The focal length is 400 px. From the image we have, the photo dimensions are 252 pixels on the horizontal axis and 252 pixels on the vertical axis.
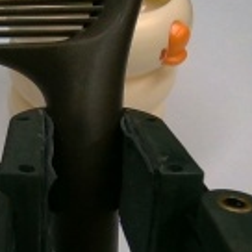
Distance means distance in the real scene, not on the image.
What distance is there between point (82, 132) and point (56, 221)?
0.076 feet

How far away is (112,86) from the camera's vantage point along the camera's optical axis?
99 millimetres

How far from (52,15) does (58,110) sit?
22 mm

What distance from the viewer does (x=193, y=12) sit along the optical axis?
1.446 feet

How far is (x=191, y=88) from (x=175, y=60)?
5.03 inches

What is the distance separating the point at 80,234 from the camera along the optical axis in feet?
0.32

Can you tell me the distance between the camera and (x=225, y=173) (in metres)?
0.27

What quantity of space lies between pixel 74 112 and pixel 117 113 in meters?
0.01

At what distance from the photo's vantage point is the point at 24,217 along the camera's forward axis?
0.07m

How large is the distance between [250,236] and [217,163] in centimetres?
21.2

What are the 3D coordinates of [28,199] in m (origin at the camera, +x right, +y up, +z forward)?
(-0.018, -0.014, 0.074)

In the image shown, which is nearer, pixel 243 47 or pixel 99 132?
pixel 99 132

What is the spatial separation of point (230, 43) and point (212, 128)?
130 millimetres

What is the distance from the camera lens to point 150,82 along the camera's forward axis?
8.64 inches

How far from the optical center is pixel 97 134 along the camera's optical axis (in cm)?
9.8

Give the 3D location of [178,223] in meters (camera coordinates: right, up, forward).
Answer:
(0.010, -0.019, 0.080)

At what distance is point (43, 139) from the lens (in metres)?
0.09

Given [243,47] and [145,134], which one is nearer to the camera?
[145,134]

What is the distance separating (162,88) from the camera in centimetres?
23.0

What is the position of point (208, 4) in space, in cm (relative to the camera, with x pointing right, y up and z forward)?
(8.5, 13.0, 45.8)
